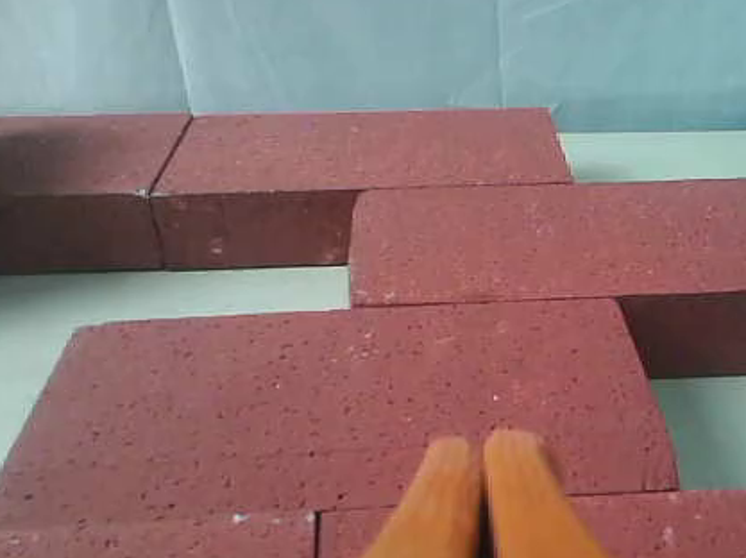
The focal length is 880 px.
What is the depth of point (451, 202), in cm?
47.9
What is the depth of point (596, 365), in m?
0.357
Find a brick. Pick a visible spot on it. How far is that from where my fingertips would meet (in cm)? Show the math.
Where the fingertips would meet: at (487, 502), depth: about 12.0 cm
Brick: at (353, 401), depth: about 33.8 cm
Forward = object depth - fingertip depth = 33.8 - 12.0 = 21.8 cm
Right of the fingertips: about -5.2 cm
Down from the fingertips: about 1.9 cm
Straight-line distance = sqrt(forward^2 + right^2 + down^2) = sqrt(21.8^2 + (-5.2)^2 + 1.9^2) = 22.5 cm
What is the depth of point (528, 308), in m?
0.391
